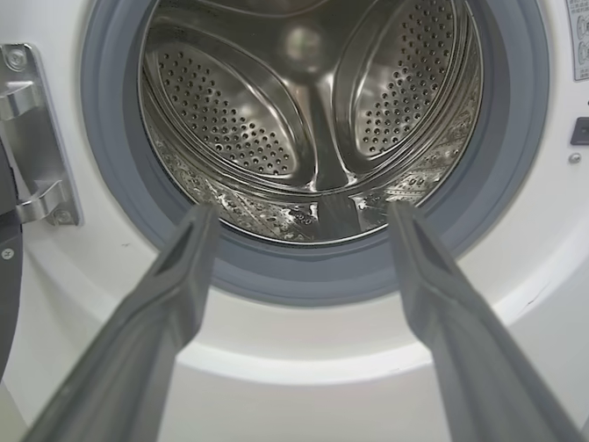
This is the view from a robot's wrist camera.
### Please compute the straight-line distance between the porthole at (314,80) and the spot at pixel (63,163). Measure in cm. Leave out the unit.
44

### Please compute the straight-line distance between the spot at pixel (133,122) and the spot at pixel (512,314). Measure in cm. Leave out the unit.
37

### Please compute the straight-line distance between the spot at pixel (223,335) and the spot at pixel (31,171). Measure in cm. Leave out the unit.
22

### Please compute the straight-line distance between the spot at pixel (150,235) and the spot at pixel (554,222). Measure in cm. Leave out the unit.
34

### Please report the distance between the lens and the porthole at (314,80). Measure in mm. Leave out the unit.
679

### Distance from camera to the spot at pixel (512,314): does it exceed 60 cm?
no

